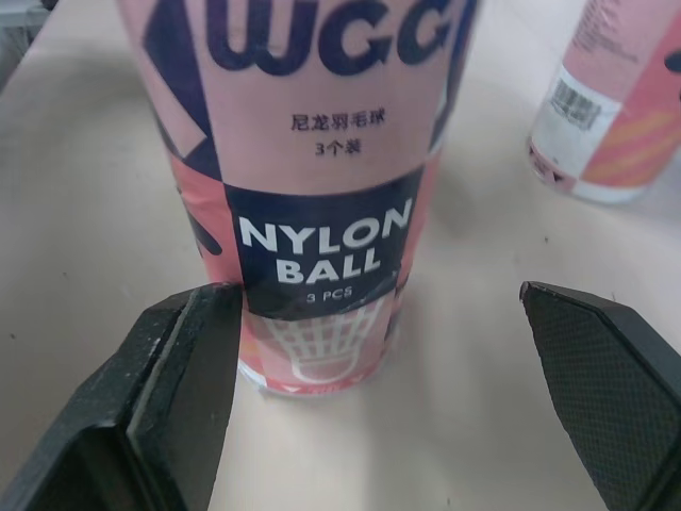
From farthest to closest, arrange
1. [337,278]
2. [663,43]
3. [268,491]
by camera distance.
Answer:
1. [663,43]
2. [268,491]
3. [337,278]

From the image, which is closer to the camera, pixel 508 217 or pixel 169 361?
pixel 169 361

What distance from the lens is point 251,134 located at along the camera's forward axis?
0.207ft

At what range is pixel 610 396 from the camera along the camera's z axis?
70 millimetres

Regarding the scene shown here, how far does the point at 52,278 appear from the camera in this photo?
0.148 m

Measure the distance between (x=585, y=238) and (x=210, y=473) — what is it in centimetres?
16.4

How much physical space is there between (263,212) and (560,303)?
6.3cm

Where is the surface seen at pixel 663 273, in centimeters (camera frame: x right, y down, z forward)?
(12.6, 0.6, 16.1)

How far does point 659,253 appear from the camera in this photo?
0.547 feet

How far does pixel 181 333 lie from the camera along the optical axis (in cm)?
6.7

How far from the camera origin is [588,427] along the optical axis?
0.075 metres

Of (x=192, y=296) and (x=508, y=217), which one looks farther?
(x=508, y=217)

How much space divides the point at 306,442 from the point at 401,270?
0.057 m

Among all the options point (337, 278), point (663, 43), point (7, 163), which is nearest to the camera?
point (337, 278)

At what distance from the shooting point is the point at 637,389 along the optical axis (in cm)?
6.4

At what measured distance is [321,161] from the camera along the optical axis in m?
0.066

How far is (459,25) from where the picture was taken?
0.062 metres

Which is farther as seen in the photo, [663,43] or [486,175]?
[486,175]

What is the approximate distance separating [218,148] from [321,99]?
0.061 feet

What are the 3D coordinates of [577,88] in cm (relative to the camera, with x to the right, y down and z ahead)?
(10.2, -7.3, 17.9)

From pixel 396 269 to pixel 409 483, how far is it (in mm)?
61

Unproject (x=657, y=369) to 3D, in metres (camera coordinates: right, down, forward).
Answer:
(0.047, 0.017, 0.062)

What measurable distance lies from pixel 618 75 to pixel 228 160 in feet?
0.553
